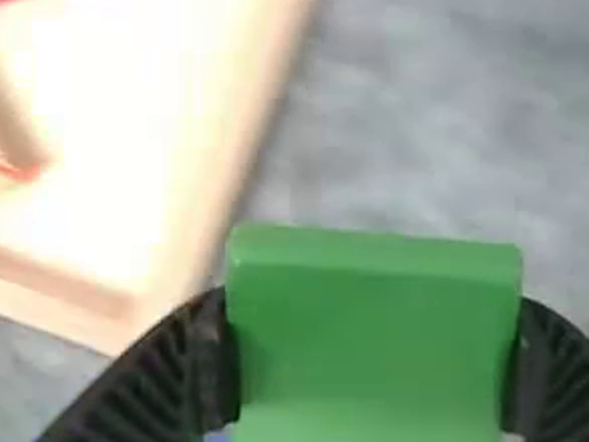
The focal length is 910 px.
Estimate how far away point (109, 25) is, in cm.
18.5
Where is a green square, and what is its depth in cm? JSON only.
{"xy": [374, 300], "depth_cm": 11.5}
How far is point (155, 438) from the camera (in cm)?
9.7
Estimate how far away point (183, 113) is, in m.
0.190
